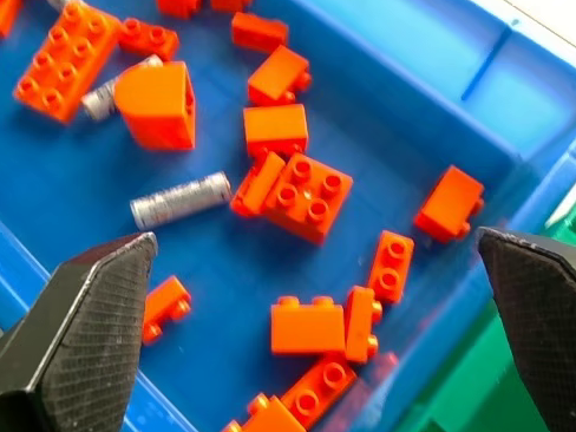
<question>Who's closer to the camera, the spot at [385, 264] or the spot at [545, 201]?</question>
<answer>the spot at [545, 201]</answer>
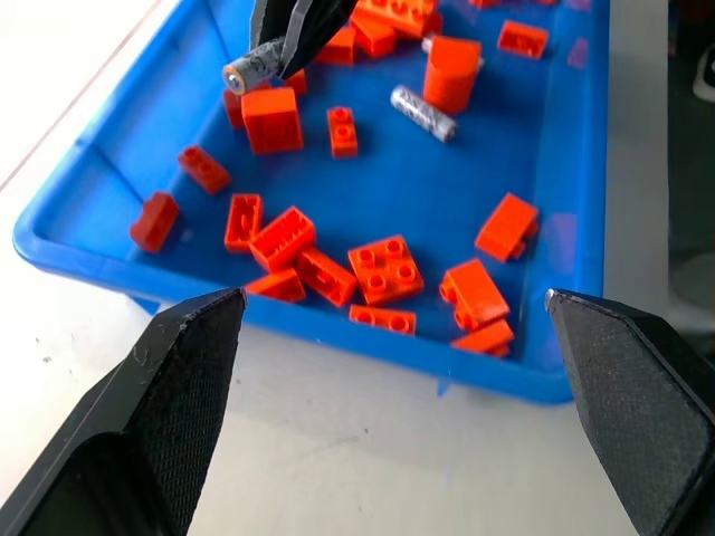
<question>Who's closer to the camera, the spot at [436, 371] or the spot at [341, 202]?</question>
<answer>the spot at [436, 371]</answer>
